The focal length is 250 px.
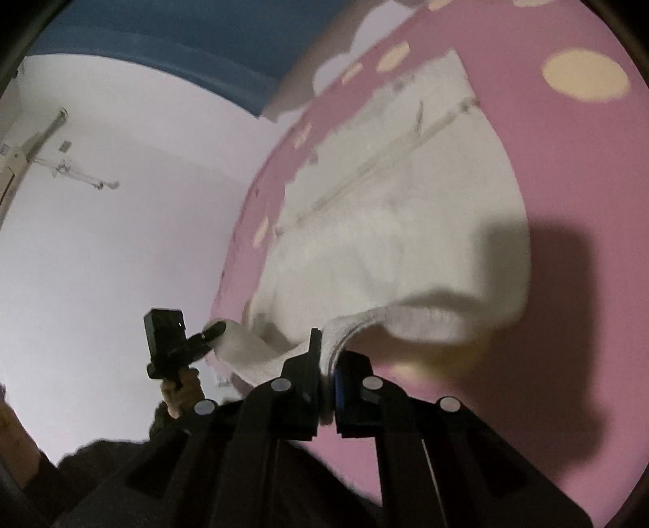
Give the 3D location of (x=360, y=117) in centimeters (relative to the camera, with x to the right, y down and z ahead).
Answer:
(6.1, -27.9, 38.3)

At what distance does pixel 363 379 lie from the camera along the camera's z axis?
0.266 feet

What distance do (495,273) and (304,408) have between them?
0.132 metres

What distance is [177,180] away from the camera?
111.0 centimetres

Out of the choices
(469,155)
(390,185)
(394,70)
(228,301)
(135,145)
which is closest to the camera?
(469,155)

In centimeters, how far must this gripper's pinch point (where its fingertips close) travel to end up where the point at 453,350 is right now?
7.8

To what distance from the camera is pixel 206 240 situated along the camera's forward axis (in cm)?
118.0

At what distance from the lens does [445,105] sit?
206 millimetres

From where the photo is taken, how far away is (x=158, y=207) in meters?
1.036

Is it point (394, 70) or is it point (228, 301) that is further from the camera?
point (228, 301)

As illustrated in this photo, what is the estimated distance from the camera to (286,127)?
3.168 feet

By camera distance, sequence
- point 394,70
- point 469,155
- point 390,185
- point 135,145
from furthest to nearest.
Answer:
1. point 135,145
2. point 394,70
3. point 390,185
4. point 469,155

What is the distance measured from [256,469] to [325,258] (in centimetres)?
27.5

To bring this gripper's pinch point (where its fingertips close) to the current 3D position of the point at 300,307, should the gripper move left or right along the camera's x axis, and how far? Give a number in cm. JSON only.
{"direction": "left", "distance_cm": 3.5}

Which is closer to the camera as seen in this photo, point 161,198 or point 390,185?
point 390,185

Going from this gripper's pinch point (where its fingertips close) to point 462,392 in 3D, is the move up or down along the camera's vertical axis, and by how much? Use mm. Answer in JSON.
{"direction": "down", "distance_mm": 37}

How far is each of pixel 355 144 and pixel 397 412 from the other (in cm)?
38.7

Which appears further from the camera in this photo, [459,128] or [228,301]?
[228,301]

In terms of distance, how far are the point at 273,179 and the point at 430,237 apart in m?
0.717

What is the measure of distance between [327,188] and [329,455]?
36.4 centimetres

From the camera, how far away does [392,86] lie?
1.070ft

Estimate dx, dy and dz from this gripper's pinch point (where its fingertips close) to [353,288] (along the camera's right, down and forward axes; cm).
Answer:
(2.5, -2.1, 11.3)

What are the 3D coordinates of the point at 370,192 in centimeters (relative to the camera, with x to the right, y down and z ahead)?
(5.1, -9.3, 27.6)

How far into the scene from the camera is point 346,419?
0.066m

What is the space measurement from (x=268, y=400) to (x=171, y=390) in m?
0.356

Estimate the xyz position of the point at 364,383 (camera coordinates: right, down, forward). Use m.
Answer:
(0.013, 0.038, 0.078)

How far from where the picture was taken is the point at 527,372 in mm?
91
